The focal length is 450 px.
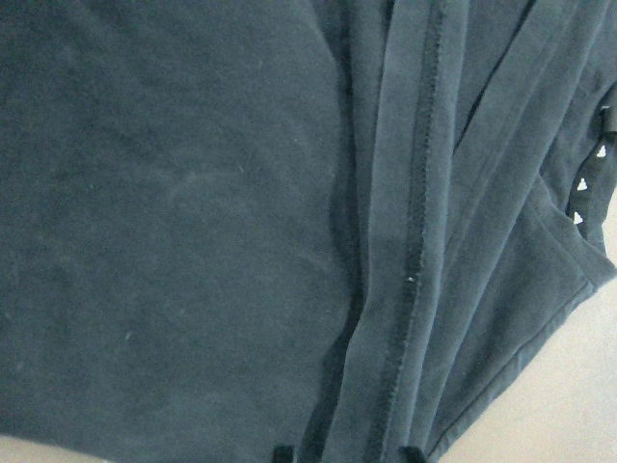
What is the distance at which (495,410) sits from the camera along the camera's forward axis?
22.4 centimetres

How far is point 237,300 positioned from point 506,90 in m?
0.16

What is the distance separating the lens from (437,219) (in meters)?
0.19

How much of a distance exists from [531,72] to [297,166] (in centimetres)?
12.6

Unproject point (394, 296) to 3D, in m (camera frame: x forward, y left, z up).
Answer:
(0.183, -0.035, -0.027)

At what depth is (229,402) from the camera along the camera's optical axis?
16.9 centimetres

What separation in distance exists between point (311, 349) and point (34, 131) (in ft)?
0.41

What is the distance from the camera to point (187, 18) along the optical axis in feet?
0.51

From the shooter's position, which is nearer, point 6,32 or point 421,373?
point 6,32

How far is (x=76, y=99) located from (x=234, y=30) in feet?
0.20

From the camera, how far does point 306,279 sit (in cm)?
17.8

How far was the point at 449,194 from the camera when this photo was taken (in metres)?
0.20

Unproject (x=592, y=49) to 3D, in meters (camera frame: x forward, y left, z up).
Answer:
(0.237, -0.151, 0.097)

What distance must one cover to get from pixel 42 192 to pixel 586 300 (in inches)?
10.41

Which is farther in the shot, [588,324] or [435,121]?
[588,324]

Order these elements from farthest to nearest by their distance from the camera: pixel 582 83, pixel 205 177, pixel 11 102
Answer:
pixel 582 83 > pixel 205 177 > pixel 11 102

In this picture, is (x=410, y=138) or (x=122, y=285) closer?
(x=122, y=285)

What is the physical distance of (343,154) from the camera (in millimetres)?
184

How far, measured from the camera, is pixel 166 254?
0.15 m

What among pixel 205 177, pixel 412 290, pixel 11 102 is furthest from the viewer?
pixel 412 290

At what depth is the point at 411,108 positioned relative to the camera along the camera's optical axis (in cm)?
18.7

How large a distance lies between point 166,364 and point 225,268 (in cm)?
3.9

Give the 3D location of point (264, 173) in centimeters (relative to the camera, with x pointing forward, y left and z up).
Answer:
(17.0, 1.7, 2.2)
